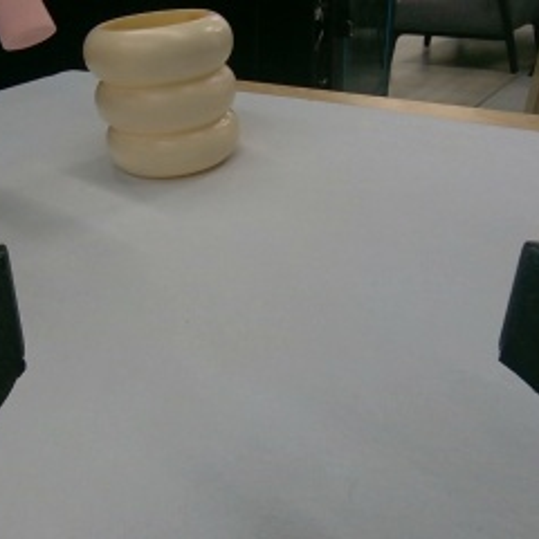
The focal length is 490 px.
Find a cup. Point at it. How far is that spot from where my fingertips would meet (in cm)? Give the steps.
Where the fingertips would meet: pixel (264, 297), depth ≈ 11.2 cm
Cup: pixel (167, 95), depth ≈ 31.9 cm
Ahead = object depth − fingertip depth = 31.9 − 11.2 = 20.7 cm
Right of the fingertips ≈ -4.7 cm
Down from the fingertips ≈ -12.0 cm
Distance = √(ahead² + right² + down²) = √(20.7² + (-4.7)² + (-12.0)²) = 24.4 cm
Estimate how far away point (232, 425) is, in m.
0.17
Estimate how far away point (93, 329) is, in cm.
22.5
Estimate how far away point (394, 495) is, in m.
0.15
